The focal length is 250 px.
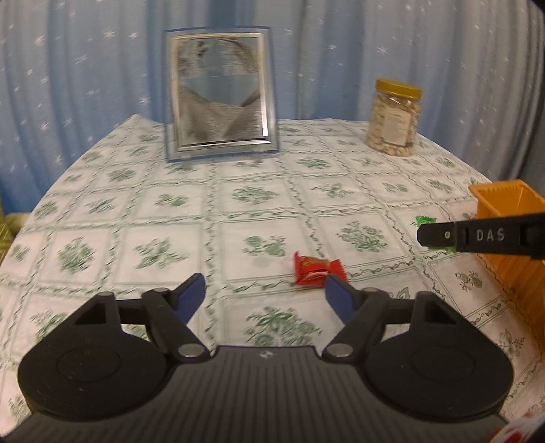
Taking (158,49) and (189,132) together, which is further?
(158,49)

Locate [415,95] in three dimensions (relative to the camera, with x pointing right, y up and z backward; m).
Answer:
(0.279, 0.222, -0.375)

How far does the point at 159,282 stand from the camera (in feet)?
0.643

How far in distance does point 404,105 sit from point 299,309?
405mm

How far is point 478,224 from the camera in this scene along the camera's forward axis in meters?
0.107

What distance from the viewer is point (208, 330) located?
166mm

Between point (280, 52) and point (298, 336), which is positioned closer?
point (298, 336)

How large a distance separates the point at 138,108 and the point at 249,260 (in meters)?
0.552

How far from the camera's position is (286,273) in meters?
0.210

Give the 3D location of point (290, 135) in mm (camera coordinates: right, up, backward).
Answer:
(49, 159, -487)

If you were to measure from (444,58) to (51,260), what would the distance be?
1.115 m

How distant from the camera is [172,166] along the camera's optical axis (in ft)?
1.176

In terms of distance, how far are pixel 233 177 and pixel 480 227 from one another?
0.947 feet

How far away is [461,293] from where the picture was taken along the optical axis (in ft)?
0.599

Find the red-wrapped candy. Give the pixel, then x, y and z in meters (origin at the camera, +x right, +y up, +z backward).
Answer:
[315, 271], at (0.039, -0.044, -0.196)

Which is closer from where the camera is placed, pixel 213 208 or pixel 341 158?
pixel 213 208

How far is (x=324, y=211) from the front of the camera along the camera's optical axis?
28.0 centimetres

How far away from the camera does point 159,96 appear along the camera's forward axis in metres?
0.546
